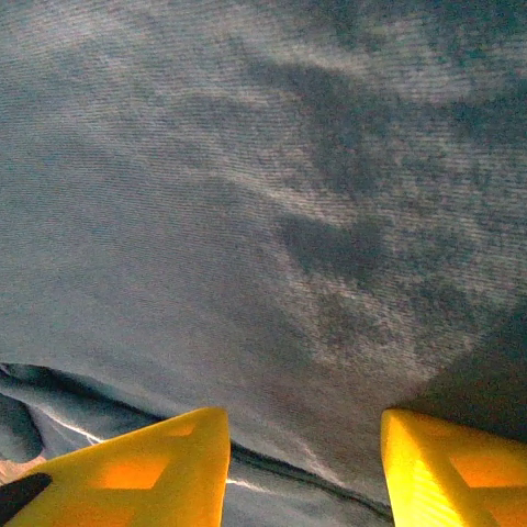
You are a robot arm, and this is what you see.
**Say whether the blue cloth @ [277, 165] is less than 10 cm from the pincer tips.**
yes

